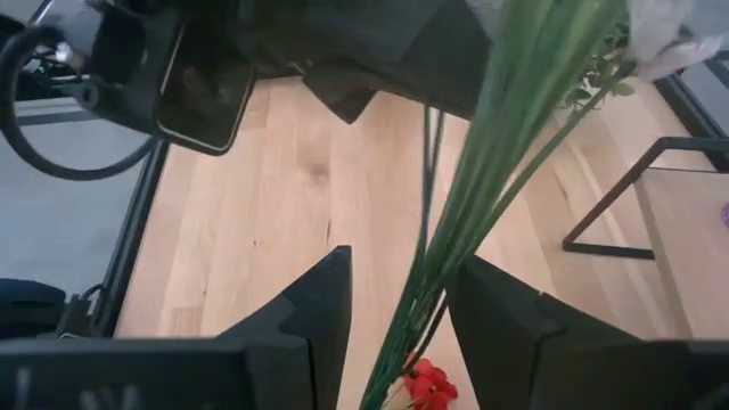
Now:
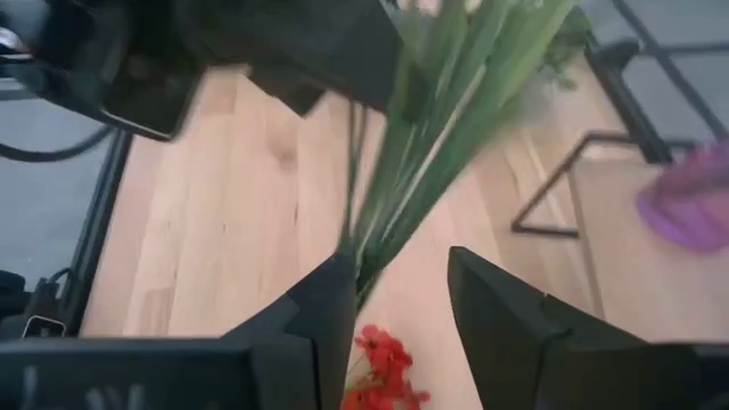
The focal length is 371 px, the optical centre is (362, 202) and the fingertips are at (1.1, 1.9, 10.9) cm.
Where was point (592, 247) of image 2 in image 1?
[670, 260]
